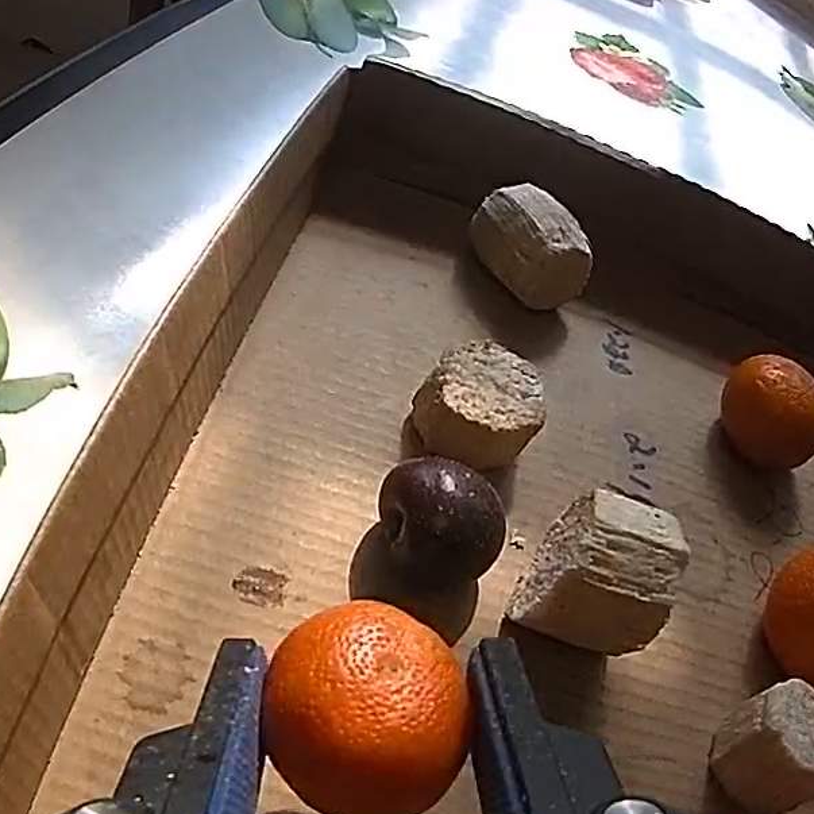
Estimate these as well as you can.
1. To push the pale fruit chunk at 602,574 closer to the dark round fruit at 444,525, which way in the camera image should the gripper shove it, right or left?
left
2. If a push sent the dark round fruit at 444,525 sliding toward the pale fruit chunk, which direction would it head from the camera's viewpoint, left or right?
right
